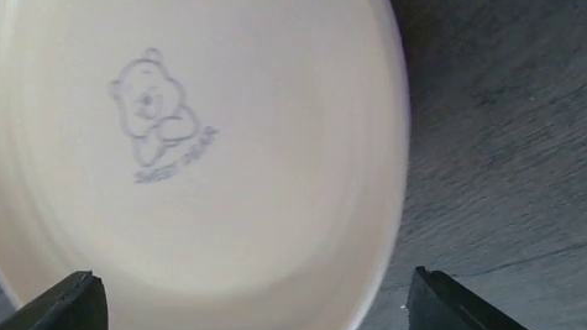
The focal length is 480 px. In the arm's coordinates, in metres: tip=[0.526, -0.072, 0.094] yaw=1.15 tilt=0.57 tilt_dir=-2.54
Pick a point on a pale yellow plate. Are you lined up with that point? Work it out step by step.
Pale yellow plate: at (173, 76)
Where the gripper would land: (339, 223)
Offset right in the image ≈ -0.064 m
Offset up in the image ≈ 0.040 m
Image right, in the arm's axes = (cos(yaw), sin(yaw)) = (cos(1.15), sin(1.15)) = (0.408, 0.913)
Image up, in the arm's axes = (-sin(yaw), cos(yaw)) = (-0.913, 0.408)
Move = offset right × image right + offset up × image up = -0.064 × (0.408, 0.913) + 0.040 × (-0.913, 0.408) = (-0.063, -0.042) m
Target = tip + move = (0.526, -0.072) + (-0.063, -0.042) = (0.463, -0.114) m
Distance to move = √((-0.063)² + (-0.042)²) = 0.076 m
Lined up (within 0.02 m)? 0.076 ≥ 0.02, so no
